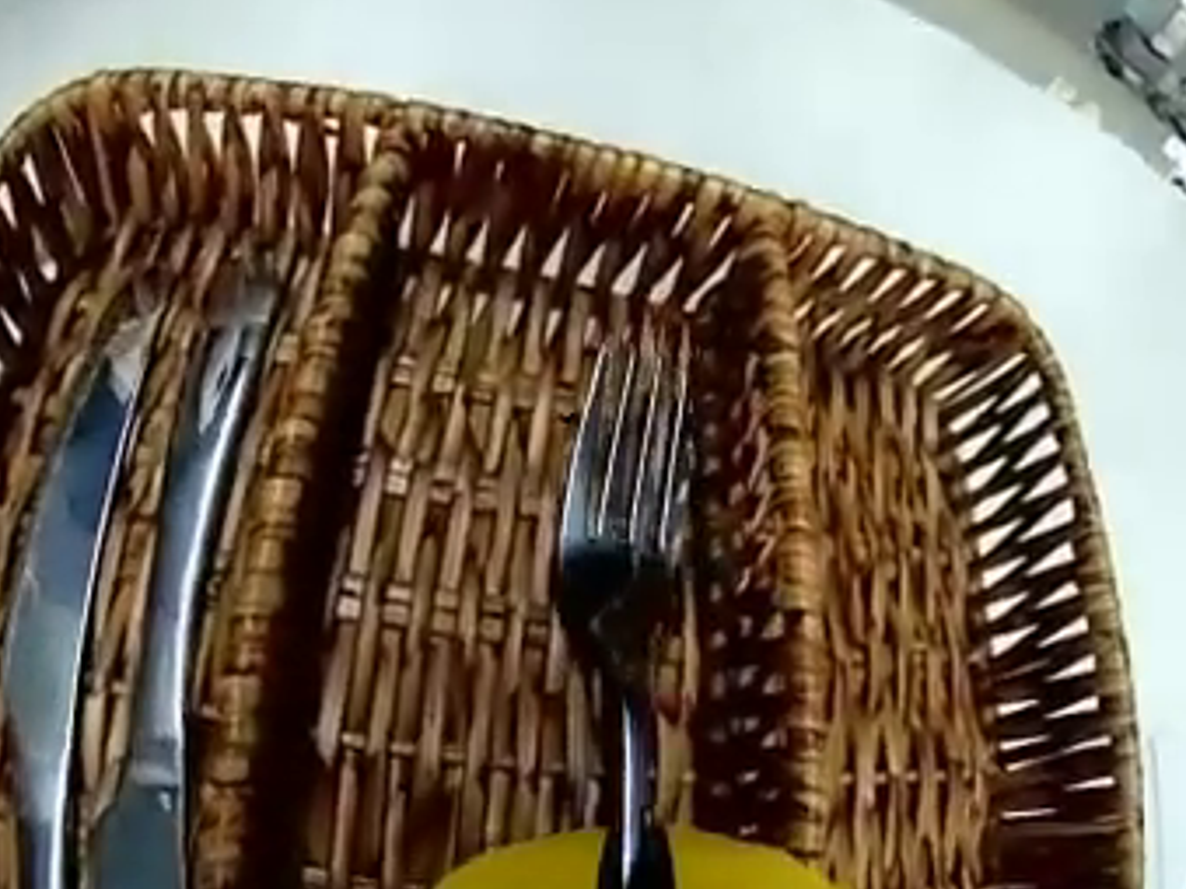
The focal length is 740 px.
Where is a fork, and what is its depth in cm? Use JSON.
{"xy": [627, 456], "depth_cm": 15.6}
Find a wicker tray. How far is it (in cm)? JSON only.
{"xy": [890, 680], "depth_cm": 16.3}
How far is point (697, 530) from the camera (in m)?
0.16
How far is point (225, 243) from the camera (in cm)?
15.4
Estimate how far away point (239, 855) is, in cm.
7.9
